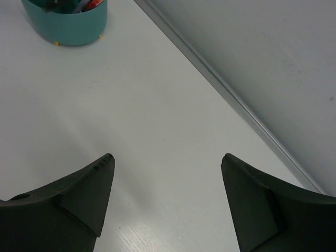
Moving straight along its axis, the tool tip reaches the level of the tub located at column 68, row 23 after 290 millimeters.
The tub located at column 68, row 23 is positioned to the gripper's left.
